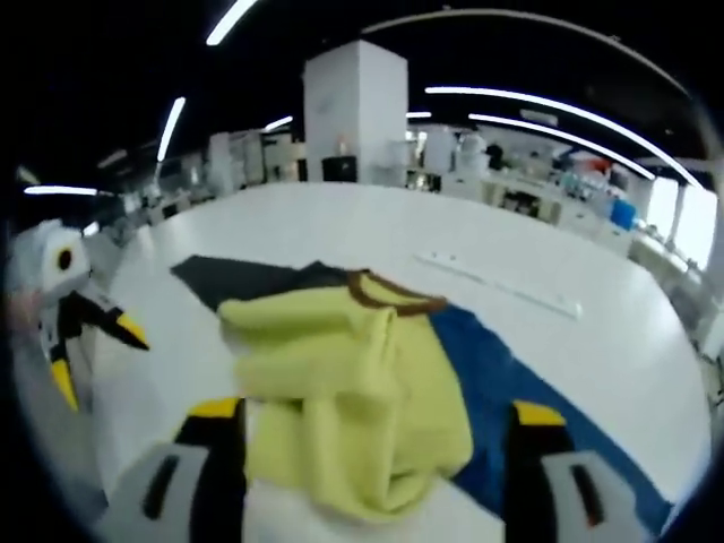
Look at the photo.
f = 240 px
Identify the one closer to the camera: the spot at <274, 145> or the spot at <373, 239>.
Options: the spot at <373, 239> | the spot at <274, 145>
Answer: the spot at <373, 239>
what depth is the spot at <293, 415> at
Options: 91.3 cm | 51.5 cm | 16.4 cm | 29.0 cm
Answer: 16.4 cm
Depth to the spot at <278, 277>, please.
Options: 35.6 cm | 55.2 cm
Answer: 35.6 cm
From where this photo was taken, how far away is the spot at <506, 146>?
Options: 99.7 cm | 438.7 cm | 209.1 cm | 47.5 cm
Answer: 438.7 cm
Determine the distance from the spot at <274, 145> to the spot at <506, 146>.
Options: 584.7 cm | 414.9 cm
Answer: 584.7 cm
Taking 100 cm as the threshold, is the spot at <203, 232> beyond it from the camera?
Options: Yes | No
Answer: No
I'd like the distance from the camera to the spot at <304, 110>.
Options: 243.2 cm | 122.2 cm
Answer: 243.2 cm
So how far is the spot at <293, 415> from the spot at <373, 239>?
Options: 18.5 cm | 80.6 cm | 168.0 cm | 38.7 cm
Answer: 38.7 cm
